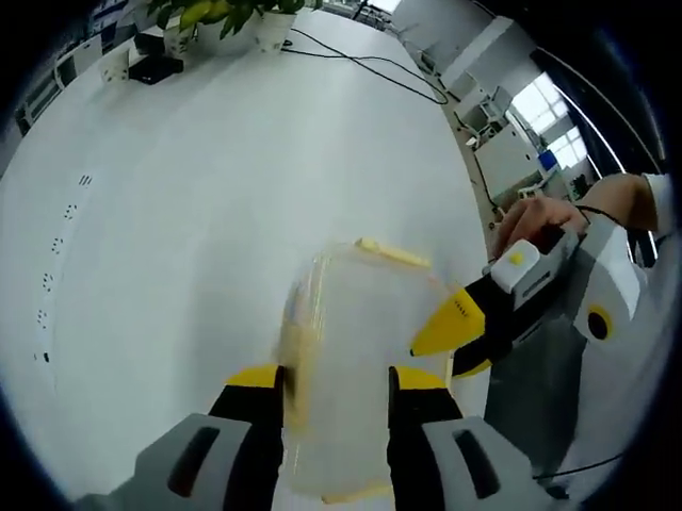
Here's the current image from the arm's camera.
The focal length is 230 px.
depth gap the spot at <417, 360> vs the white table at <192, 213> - 4.2 cm
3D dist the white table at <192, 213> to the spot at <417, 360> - 27.0 cm
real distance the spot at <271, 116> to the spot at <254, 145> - 6.4 cm
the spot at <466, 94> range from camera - 285.1 cm
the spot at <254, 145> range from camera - 22.0 cm
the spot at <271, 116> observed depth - 24.3 cm
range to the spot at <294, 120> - 25.5 cm
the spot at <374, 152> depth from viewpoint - 28.9 cm
